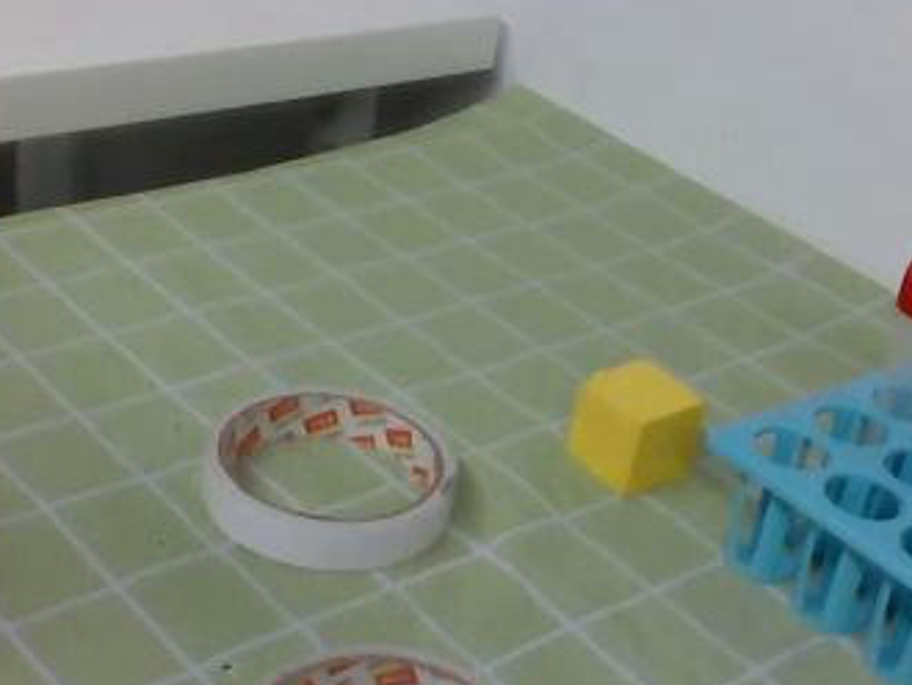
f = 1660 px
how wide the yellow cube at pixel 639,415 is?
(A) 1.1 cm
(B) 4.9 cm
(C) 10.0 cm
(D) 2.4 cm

(B) 4.9 cm

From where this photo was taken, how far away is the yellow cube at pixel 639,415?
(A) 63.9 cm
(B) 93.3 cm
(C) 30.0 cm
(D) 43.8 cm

(A) 63.9 cm

